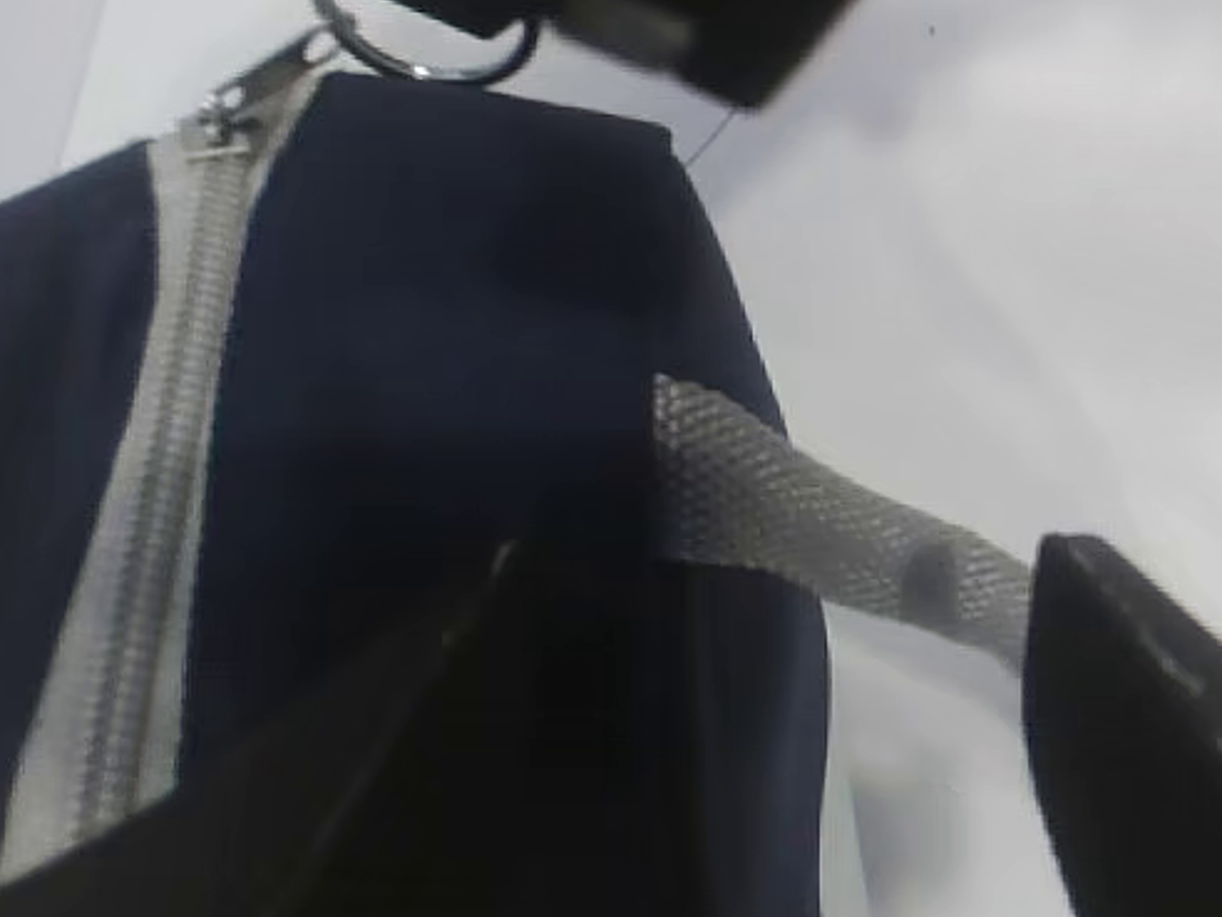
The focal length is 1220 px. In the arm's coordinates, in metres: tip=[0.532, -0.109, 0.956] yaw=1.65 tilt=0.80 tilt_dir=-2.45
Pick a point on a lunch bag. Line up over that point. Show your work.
Lunch bag: pixel (460, 316)
Where the gripper would land: (1174, 651)
Error right in the image ≈ -0.034 m
Error up in the image ≈ 0.036 m
Image right, in the arm's axes = (cos(yaw), sin(yaw)) = (cos(1.65), sin(1.65)) = (-0.079, 0.997)
Image up, in the arm's axes = (-sin(yaw), cos(yaw)) = (-0.997, -0.079)
Move = error right · image right + error up · image up = -0.034 · (-0.079, 0.997) + 0.036 · (-0.997, -0.079) = (-0.033, -0.037) m
Target = tip + move = (0.532, -0.109) + (-0.033, -0.037) = (0.499, -0.146) m
Distance to move = √((-0.033)² + (-0.037)²) = 0.050 m
Lined up to begin with (within 0.02 m)? 0.050 ≥ 0.02, so no
